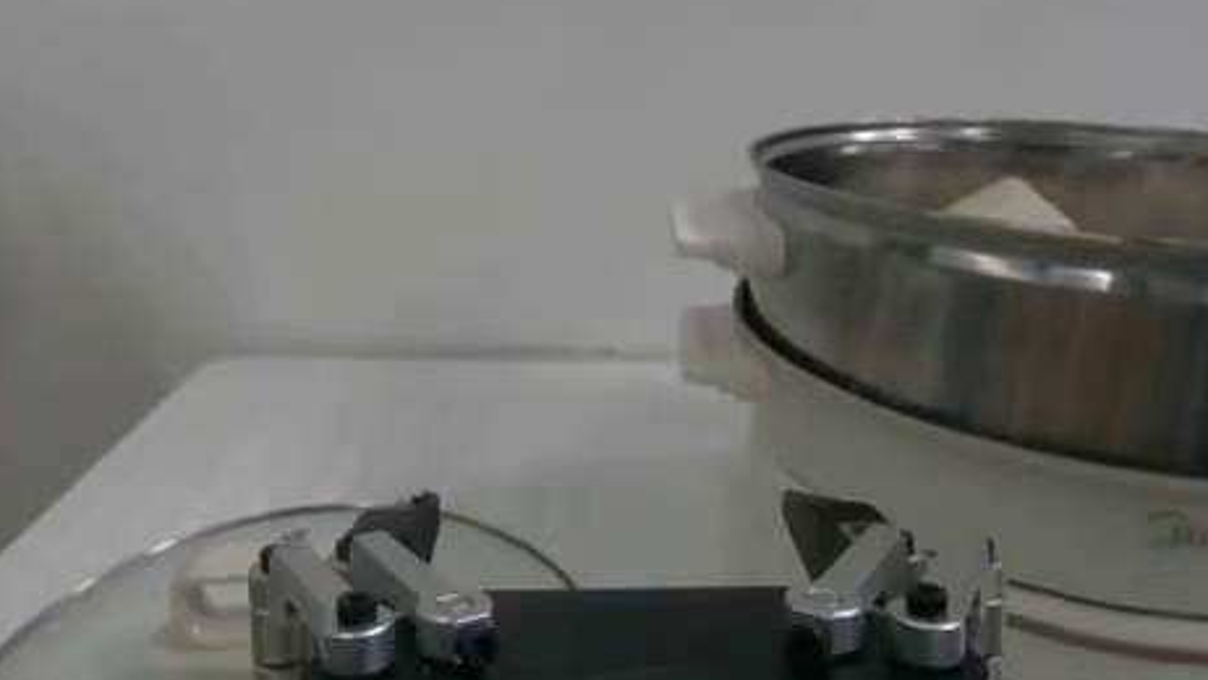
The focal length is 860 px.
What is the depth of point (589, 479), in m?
0.548
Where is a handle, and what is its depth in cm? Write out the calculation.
Position in the image: (728, 234)
Edges: (673, 235), (783, 235)
Apparent size = 783 - 673 = 110 px
Physical size ≈ 4.6 cm
Distance from the camera = focal length * physical size / apparent size = 860 * 4.6 / 110 = 36.0 cm
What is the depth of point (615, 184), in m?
0.683
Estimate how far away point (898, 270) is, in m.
0.298
